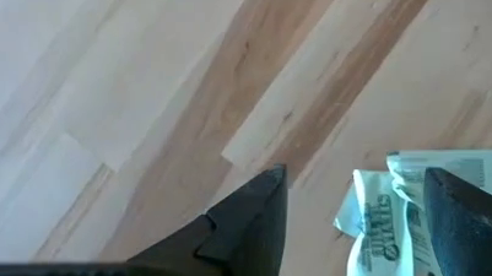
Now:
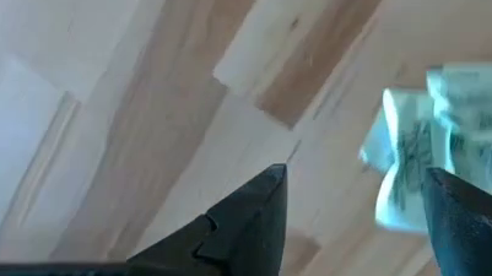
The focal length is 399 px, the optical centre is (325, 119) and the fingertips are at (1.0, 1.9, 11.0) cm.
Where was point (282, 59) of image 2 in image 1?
[277, 143]
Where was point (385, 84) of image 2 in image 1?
[355, 166]
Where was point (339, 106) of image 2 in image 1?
[319, 181]
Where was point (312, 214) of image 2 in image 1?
out of view
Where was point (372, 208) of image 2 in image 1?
[344, 271]
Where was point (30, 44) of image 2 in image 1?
[84, 124]
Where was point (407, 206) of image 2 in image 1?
[373, 268]
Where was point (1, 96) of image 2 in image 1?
[51, 163]
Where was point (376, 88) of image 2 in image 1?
[347, 169]
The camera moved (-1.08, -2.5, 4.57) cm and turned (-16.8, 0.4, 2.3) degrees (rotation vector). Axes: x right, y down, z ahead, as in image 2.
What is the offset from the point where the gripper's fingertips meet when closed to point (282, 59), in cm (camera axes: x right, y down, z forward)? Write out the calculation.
Same point in image 1: (277, 143)
Lens distortion: small
With the camera's turn undone = (277, 143) rotated by (16.8, -0.4, -2.3) degrees = (272, 26)
Shift in y = 26 - 59 = -33 px
Pixels from centre = 26 - 119 = -93 px
Depth = (focal length * move down - pixels from centre * move ahead) / shift = (399 * (-2.5) - (-93) * 4.57) / (-33) = (-997.5 - (-425.01)) / (-33) = -572.49 / (-33) = 17.3 cm
Right of the camera = (x - centre x) * depth / focal length = (282 - 325) * 17.3 / 399 = -1.9 cm
Down from the camera = (y - centre y) * depth / focal length = (59 - 119) * 17.3 / 399 = -2.6 cm
Offset = (right, down, depth) - fingertips = (-1.9, -2.6, 17.3) - (1.0, 1.9, 11.0) = (-2.9, -4.5, 6.3) cm
Would the fingertips close on that exact spot? no
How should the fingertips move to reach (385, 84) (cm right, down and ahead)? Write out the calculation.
Same point in image 1: (355, 166)
Lens distortion: small
With the camera's turn undone = (355, 166) rotated by (16.8, -0.4, -2.3) degrees = (352, 47)
Shift in y = 47 - 84 = -37 px
Pixels from centre = 47 - 119 = -72 px
Depth = (focal length * move down - pixels from centre * move ahead) / shift = (399 * (-2.5) - (-72) * 4.57) / (-37) = (-997.5 - (-329.04)) / (-37) = -668.46 / (-37) = 18.1 cm
Right of the camera = (x - centre x) * depth / focal length = (385 - 325) * 18.1 / 399 = 2.7 cm
Down from the camera = (y - centre y) * depth / focal length = (84 - 119) * 18.1 / 399 = -1.6 cm
Offset = (right, down, depth) - fingertips = (2.7, -1.6, 18.1) - (1.0, 1.9, 11.0) = (1.7, -3.5, 7.1) cm
Would the fingertips close on that exact spot? no
